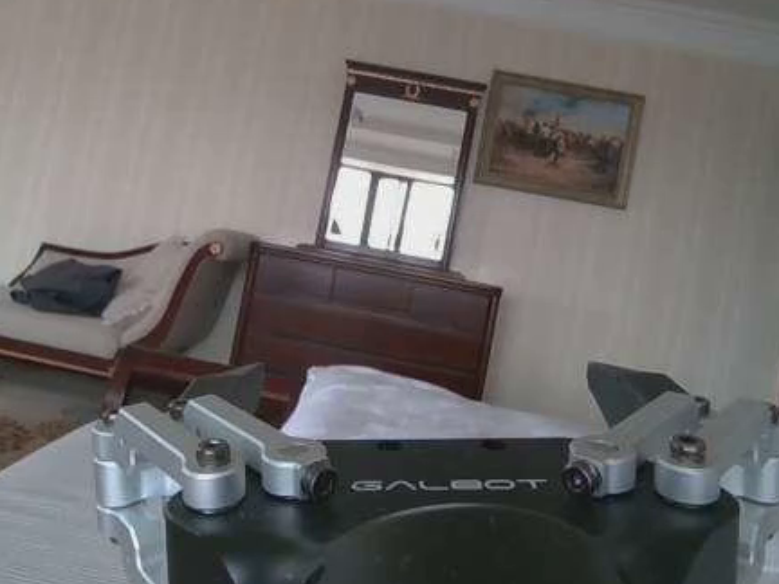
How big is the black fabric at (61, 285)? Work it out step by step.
Real size ≈ 43.2 cm
Edge pixels: (17, 281), (114, 291)
Size in the image = √((114 - 17)² + (291 - 281)²) = 98 px
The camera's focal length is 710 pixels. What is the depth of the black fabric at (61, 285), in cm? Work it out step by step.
Depth = focal length · real size / size in the image = 710 · 43.2 / 98 = 313.0 cm
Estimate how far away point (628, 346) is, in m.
3.66
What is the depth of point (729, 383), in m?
3.63
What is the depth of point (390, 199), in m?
3.69
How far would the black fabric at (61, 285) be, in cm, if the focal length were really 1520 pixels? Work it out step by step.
Depth = focal length · real size / size in the image = 1520 · 43.2 / 98 = 670.0 cm
